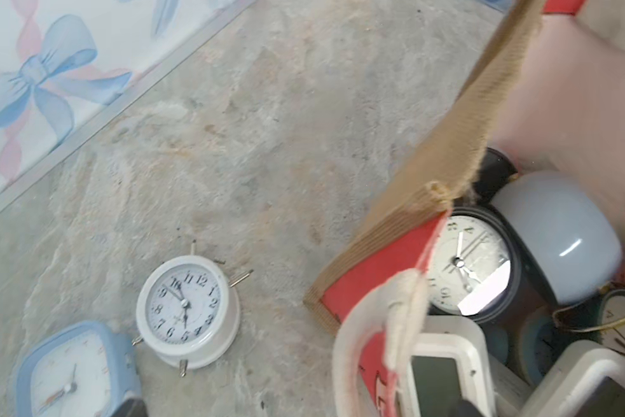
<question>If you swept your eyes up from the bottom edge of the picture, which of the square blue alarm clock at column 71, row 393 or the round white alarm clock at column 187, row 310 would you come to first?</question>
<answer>the square blue alarm clock</answer>
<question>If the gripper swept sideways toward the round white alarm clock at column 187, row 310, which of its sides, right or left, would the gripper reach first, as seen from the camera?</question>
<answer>right</answer>
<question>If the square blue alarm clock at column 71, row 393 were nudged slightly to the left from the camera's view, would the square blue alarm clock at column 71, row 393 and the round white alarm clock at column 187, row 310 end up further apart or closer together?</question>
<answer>further apart</answer>
